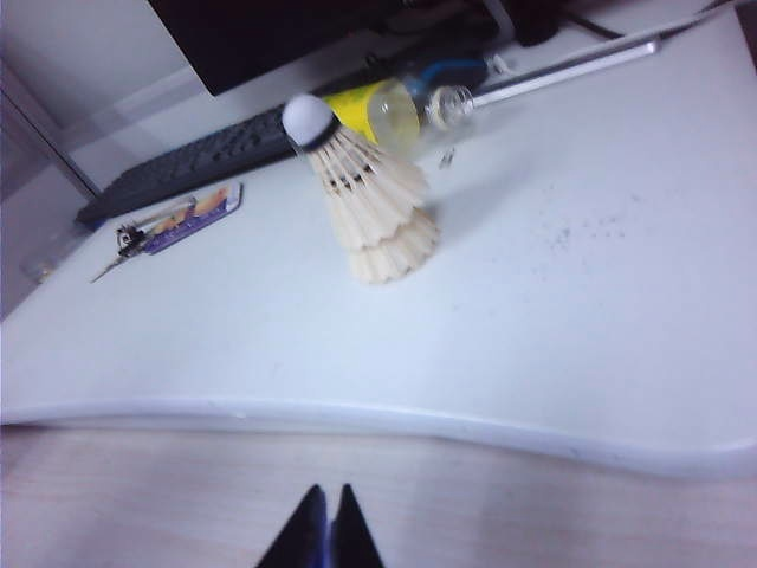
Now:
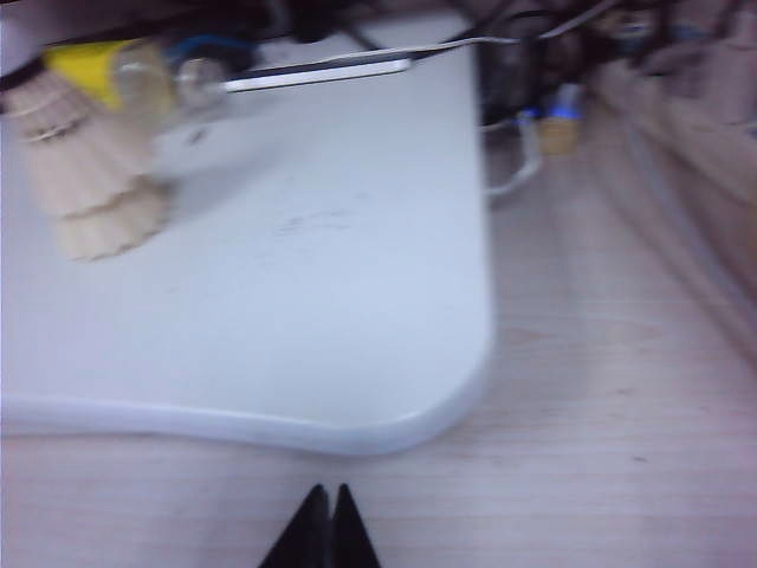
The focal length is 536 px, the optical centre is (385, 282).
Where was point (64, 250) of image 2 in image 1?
[357, 276]
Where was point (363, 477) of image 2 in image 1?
[681, 495]
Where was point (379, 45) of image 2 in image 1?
[619, 32]
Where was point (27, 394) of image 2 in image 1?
[357, 403]
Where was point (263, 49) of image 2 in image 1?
[491, 61]
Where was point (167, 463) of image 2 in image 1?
[468, 467]
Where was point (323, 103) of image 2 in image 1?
[569, 104]
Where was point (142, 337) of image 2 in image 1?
[443, 353]
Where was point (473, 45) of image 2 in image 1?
[734, 9]
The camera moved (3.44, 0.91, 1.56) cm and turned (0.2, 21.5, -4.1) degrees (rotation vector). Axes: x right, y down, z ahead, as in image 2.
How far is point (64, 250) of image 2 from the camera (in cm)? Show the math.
Match in image 1: (357, 276)
Lens distortion: small
With the camera's turn undone = (357, 276) rotated by (-0.2, -21.5, 4.1) degrees = (142, 267)
Parallax in x = 142 - 64 = 78 px
Pixels from centre = 142 - 385 = -243 px
Depth = (focal length * move right - pixels from centre * move ahead) / parallax = (536 * 3.44 - (-243) * 1.56) / 78 = (1843.84 - (-379.08)) / 78 = 2222.92 / 78 = 28.5 cm
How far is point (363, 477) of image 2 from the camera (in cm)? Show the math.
Match in image 1: (681, 495)
Lens distortion: small
With the camera's turn undone = (681, 495) rotated by (-0.2, -21.5, 4.1) degrees = (441, 485)
Parallax in x = 441 - 363 = 78 px
Pixels from centre = 441 - 385 = 56 px
Depth = (focal length * move right - pixels from centre * move ahead) / parallax = (536 * 3.44 - 56 * 1.56) / 78 = (1843.84 - 87.36) / 78 = 1756.48 / 78 = 22.5 cm
